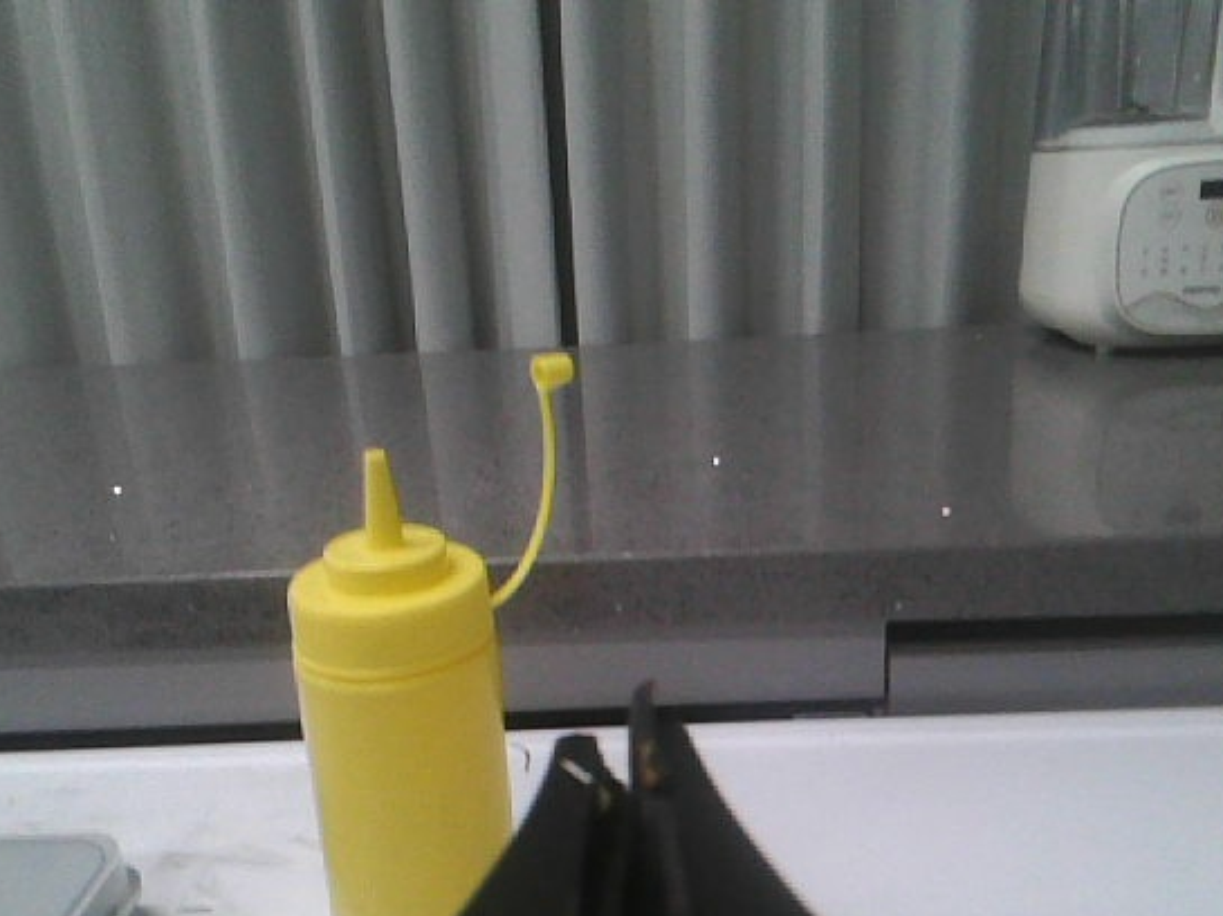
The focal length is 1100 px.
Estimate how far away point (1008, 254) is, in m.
1.14
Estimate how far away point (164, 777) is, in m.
0.56
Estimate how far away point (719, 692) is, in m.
0.58
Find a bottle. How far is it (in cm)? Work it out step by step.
Pixel: (393, 623)
Edge pixels: (294, 664), (501, 692)
Apparent span = √((501 − 294)² + (692 − 664)²) = 209 px
Real span ≈ 6.3 cm
Depth = focal length × real span / apparent span = 1100 × 6.3 / 209 = 33.2 cm
